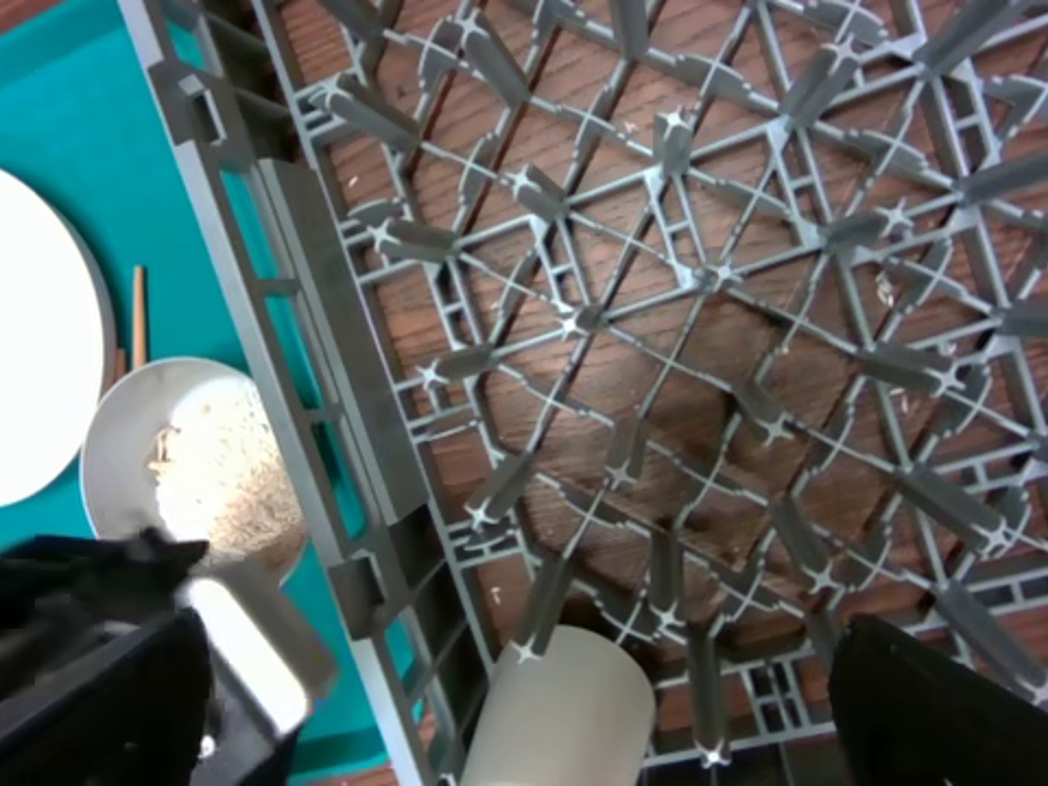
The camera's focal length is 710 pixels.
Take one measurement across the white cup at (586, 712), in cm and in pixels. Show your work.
True span: about 7.3 cm
Opposite edges: (491, 683), (652, 733)
Apparent span = sqrt((652 - 491)^2 + (733 - 683)^2) = 169 px
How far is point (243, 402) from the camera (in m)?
0.354
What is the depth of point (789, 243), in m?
0.300
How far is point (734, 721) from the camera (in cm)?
32.7
